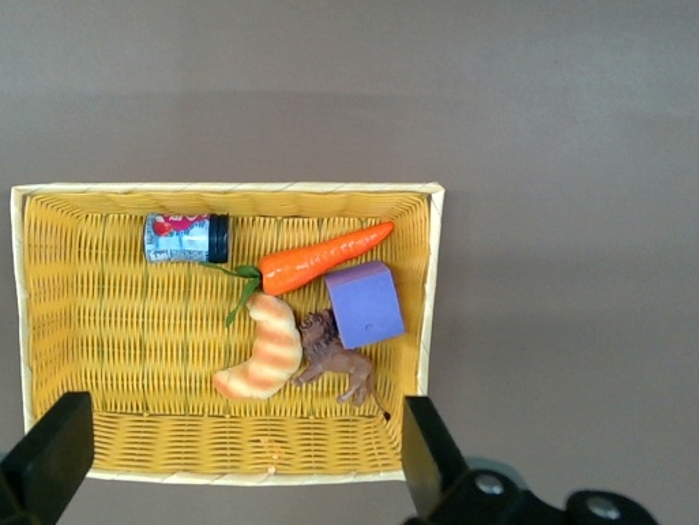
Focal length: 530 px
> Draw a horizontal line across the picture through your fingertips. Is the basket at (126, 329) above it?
Yes.
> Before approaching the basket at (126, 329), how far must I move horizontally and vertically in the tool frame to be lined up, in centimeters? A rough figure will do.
16 centimeters to the left, then 10 centimeters down.
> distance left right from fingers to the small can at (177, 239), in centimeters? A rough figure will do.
9 centimeters to the left.
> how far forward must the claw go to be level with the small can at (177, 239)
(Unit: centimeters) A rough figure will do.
Roughly 33 centimeters.
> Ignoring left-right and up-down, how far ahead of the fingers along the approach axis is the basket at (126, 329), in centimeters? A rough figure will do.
Roughly 38 centimeters.
